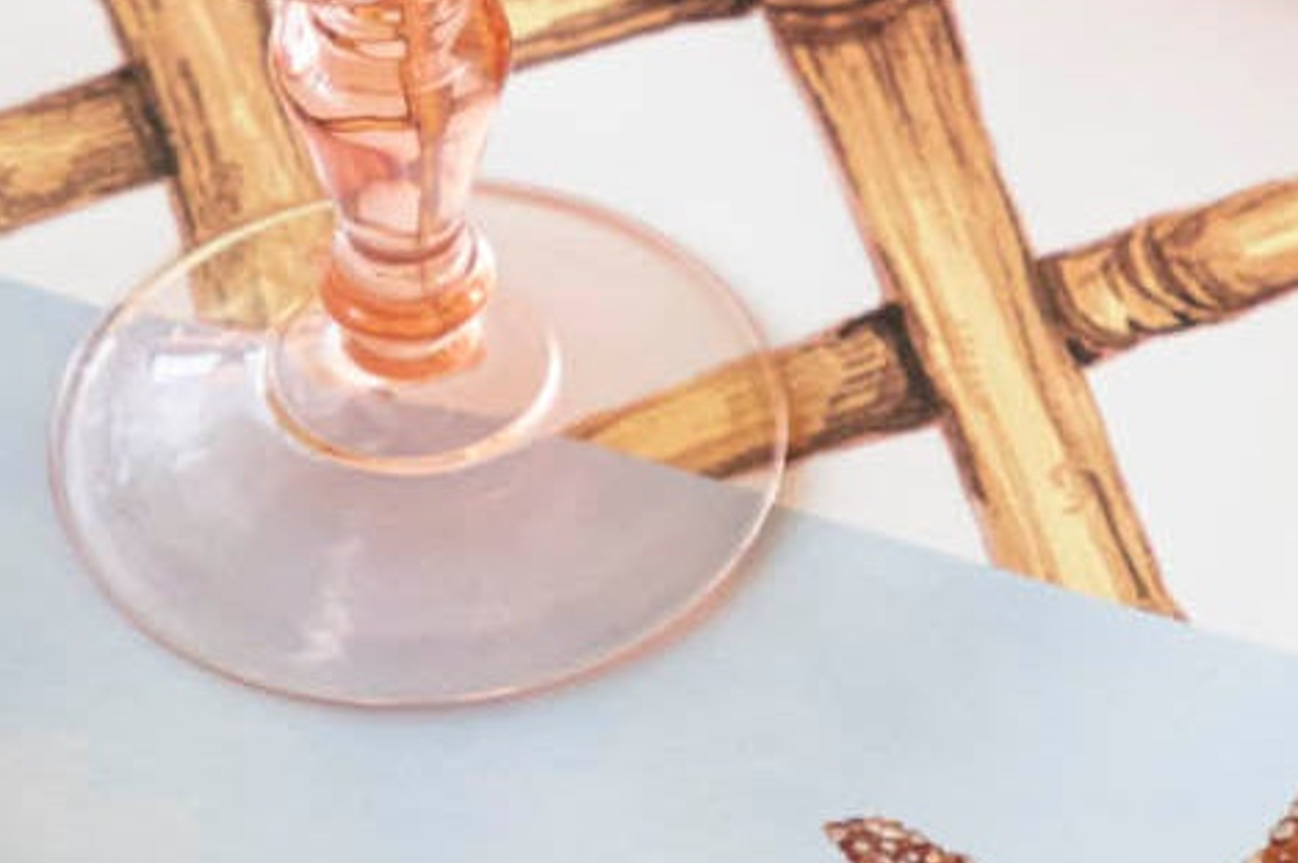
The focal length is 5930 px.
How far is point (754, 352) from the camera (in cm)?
61.4
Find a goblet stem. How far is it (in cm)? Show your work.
Location: (399, 167)
Endpoints: (386, 1), (419, 385)
Span in pixels = √((419 − 386)² + (385 − 1)²) = 385 px
Actual span ≈ 3.8 cm
Depth = focal length × actual span ÷ span in pixels = 5930 × 3.8 ÷ 385 = 58.5 cm
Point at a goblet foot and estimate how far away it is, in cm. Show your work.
Location: (410, 477)
Endpoints: (56, 485), (779, 441)
Span in pixels = √((779 − 56)² + (485 − 441)²) = 724 px
Actual span ≈ 7.4 cm
Depth = focal length × actual span ÷ span in pixels = 5930 × 7.4 ÷ 724 = 60.6 cm
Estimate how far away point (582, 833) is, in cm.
58.2
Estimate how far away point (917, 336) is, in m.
0.614
